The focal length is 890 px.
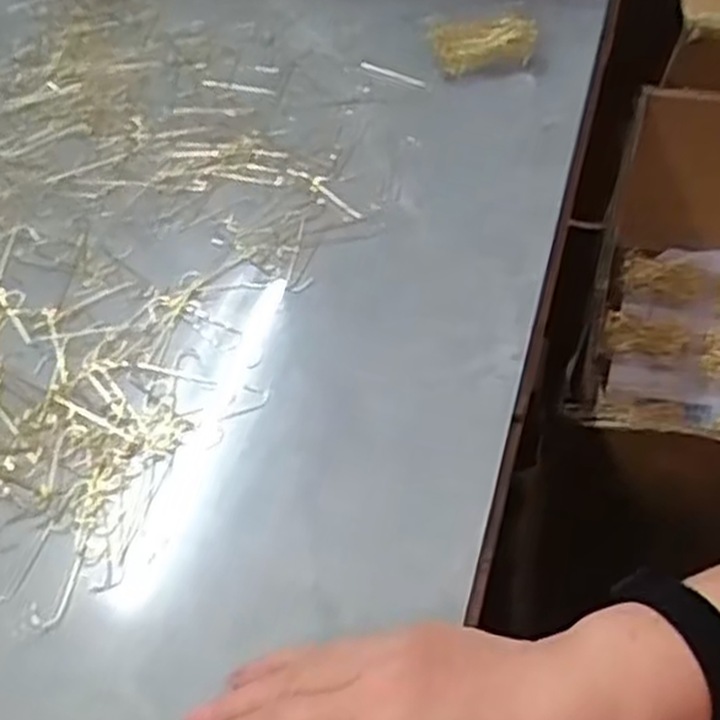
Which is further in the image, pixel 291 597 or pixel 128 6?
pixel 128 6

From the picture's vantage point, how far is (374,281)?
1.579ft

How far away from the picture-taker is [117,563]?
15.53 inches

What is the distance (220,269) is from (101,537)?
6.59 inches

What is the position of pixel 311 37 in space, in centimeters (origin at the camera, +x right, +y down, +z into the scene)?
(-3.5, -23.6, 64.5)

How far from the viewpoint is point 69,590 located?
1.263 feet

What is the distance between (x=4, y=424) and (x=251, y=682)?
7.58 inches

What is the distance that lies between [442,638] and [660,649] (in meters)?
0.078

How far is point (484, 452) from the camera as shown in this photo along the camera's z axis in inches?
16.36

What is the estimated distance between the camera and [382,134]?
56.9 cm

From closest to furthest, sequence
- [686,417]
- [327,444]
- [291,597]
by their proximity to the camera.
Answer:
1. [291,597]
2. [327,444]
3. [686,417]

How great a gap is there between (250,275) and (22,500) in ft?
0.549

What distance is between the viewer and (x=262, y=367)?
0.455 meters

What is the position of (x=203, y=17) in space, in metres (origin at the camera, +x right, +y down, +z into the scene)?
(-0.118, -0.258, 0.670)

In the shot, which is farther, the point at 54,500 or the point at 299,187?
the point at 299,187

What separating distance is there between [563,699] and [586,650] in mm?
24

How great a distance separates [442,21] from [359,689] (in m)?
0.461

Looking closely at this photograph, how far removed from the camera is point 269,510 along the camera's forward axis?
0.405 metres

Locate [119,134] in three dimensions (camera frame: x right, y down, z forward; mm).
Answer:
(-158, -149, 589)

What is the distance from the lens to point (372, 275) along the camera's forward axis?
48.5 cm

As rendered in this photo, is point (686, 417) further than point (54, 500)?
Yes

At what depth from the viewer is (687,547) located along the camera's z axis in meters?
0.498

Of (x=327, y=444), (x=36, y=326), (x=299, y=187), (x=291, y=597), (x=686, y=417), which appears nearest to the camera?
(x=291, y=597)
